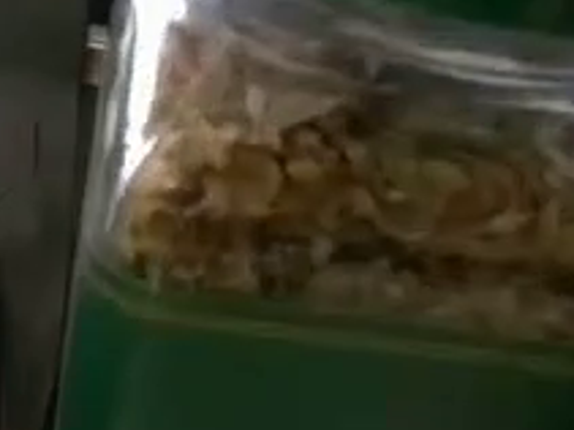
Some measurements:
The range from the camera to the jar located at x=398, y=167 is 6 cm.
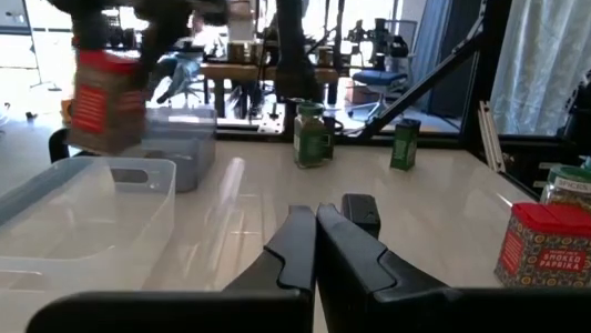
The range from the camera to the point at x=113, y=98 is 29 cm.
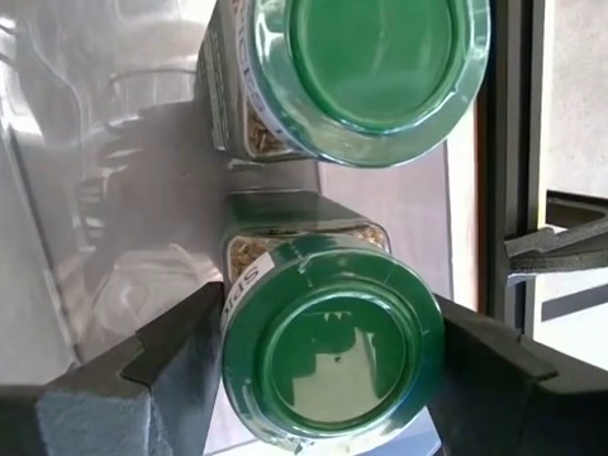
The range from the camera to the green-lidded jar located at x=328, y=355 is 8 cm.
